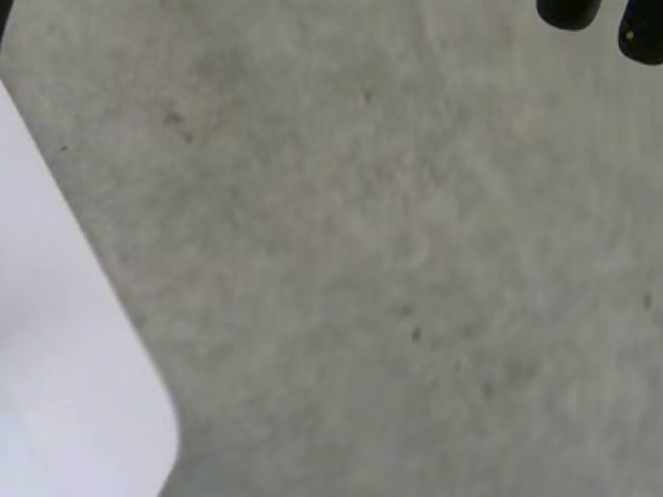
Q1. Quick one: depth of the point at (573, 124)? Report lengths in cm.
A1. Around 52.4 cm.

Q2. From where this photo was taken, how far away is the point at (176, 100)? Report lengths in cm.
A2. Around 54.5 cm.

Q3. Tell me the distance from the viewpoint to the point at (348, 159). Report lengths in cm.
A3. Around 54.6 cm.

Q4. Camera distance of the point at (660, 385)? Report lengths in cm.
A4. Around 57.3 cm.

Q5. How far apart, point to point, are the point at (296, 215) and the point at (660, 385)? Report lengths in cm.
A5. Around 31.8 cm.

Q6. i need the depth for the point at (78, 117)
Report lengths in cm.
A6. Around 55.5 cm.

